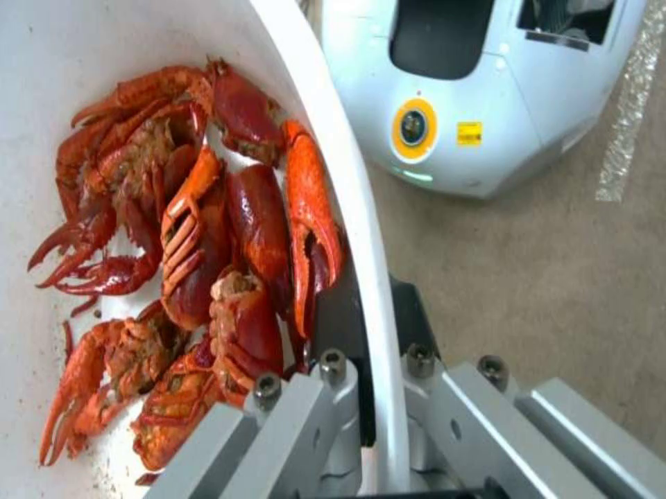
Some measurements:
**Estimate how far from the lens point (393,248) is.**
Point (393,248) sits about 88.4 centimeters away.

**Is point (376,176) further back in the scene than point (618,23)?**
Yep.

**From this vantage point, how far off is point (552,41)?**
That's 51.9 centimeters.

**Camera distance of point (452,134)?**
Close to 59.9 centimeters.

